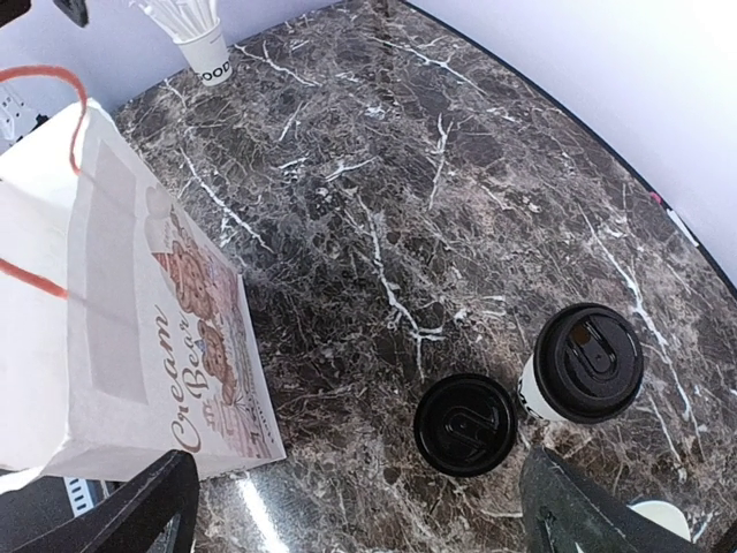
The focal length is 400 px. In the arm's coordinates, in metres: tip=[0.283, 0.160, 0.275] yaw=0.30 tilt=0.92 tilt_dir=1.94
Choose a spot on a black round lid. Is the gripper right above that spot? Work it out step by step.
Black round lid: at (464, 415)
Where the gripper would land: (389, 468)
Error right in the picture ≈ 0.068 m
Error up in the picture ≈ 0.043 m
Picture right, in the arm's axes = (cos(yaw), sin(yaw)) = (cos(0.30), sin(0.30)) = (0.955, 0.296)
Picture up, in the arm's axes = (-sin(yaw), cos(yaw)) = (-0.296, 0.955)
Move = error right × picture right + error up × picture up = 0.068 × (0.955, 0.296) + 0.043 × (-0.296, 0.955) = (0.052, 0.061) m
New position = tip + move = (0.283, 0.160) + (0.052, 0.061) = (0.335, 0.221) m
Distance to move = √(0.052² + 0.061²) = 0.080 m
Lined up (within 0.02 m)? 0.080 ≥ 0.02, so no
